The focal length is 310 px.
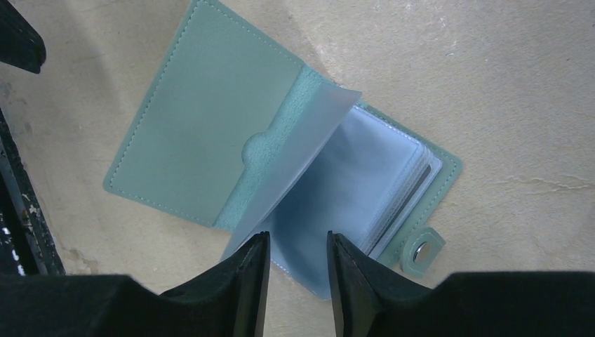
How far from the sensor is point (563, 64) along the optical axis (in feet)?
0.47

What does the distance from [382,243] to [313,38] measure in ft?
0.40

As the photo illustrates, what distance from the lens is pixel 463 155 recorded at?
0.16 metres

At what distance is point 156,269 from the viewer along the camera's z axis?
0.21 m

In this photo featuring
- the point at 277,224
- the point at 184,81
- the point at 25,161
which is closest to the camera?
the point at 184,81

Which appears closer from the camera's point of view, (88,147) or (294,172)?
(294,172)

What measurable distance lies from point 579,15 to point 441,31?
6.0 cm

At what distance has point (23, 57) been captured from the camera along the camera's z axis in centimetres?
13.2

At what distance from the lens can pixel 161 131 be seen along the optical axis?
0.15m

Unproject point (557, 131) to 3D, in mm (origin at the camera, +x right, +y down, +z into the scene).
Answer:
(124, -20, 146)

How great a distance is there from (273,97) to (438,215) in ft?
0.35

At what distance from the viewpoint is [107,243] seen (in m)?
0.21

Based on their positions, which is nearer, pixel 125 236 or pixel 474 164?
pixel 474 164

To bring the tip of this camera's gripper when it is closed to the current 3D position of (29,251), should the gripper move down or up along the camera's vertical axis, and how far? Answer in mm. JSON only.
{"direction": "down", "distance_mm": 26}

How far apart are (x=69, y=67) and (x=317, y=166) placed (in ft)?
0.65

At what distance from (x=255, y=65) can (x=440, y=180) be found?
0.371ft

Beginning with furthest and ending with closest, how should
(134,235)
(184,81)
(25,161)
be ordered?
(25,161) > (134,235) > (184,81)

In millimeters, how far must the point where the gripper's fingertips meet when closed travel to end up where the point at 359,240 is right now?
31

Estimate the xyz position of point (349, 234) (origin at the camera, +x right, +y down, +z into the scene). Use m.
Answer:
(0.023, 0.031, 0.153)

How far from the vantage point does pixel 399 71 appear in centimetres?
16.3

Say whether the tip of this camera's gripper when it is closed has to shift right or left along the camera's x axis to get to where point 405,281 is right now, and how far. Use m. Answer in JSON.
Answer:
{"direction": "right", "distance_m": 0.030}

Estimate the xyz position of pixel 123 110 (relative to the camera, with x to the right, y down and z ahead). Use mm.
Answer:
(-123, -42, 207)

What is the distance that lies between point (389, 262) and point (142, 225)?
16.2 centimetres

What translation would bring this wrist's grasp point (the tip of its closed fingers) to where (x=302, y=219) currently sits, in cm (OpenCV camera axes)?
(0.2, -1.1, 1.3)

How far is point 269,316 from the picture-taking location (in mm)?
187

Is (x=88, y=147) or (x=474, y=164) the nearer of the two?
(x=474, y=164)

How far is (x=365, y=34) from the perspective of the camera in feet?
0.55
